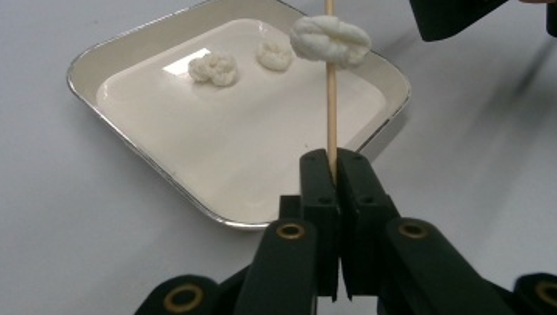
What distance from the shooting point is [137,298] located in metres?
0.131

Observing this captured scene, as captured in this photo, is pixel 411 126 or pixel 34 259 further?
pixel 411 126

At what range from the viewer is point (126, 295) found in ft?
0.430

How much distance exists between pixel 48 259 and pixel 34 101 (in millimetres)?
96

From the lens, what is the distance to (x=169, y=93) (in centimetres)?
19.8

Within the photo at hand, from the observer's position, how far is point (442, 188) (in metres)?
0.176

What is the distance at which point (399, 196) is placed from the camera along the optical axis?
17.1 cm

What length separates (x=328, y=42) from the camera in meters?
0.085

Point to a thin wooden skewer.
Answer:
[331,104]

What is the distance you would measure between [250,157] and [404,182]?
8.2cm

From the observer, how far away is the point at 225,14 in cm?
24.5

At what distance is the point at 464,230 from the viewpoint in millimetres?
161

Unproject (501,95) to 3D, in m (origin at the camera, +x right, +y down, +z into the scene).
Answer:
(0.160, -0.044, 0.231)

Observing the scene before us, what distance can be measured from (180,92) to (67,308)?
0.120 metres

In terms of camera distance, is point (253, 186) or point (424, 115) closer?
point (253, 186)

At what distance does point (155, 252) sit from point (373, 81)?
0.163 meters

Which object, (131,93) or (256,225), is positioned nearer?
(256,225)

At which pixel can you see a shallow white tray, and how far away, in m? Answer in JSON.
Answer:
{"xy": [202, 137], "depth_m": 0.180}

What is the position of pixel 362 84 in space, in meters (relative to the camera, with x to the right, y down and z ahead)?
(0.056, -0.048, 0.220)
